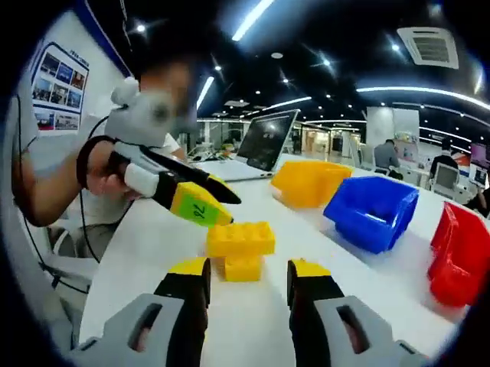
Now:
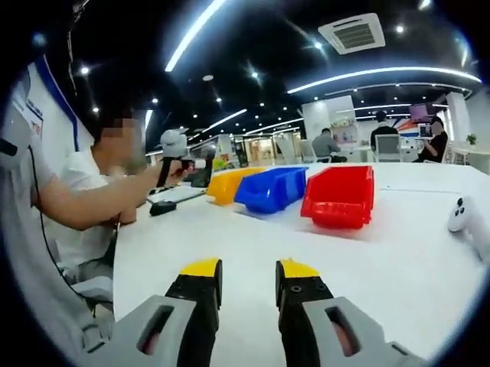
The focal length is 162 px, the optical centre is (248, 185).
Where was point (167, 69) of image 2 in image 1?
[234, 37]
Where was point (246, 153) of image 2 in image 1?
[301, 141]
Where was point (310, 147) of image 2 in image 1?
[371, 153]
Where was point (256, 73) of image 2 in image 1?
[328, 61]
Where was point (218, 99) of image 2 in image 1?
[284, 80]
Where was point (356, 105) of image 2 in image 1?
[421, 123]
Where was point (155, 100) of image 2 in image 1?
[217, 68]
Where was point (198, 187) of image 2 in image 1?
[256, 168]
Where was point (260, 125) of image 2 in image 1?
[321, 116]
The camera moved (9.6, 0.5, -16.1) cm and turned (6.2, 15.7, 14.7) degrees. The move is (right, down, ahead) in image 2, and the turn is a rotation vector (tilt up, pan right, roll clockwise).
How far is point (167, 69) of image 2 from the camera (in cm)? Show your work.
Match in image 1: (234, 37)
Lens distortion: too large to triangulate
Depth ≈ 191.5 cm
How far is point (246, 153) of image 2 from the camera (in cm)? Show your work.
Match in image 1: (301, 141)
Lens distortion: small
Corrected for the turn = (301, 141) rotated by (-6.2, -15.7, -14.7) degrees = (245, 155)
Disparity in y = 155 − 153 = 2 px, too small to triangulate
Depth ≈ 511.0 cm
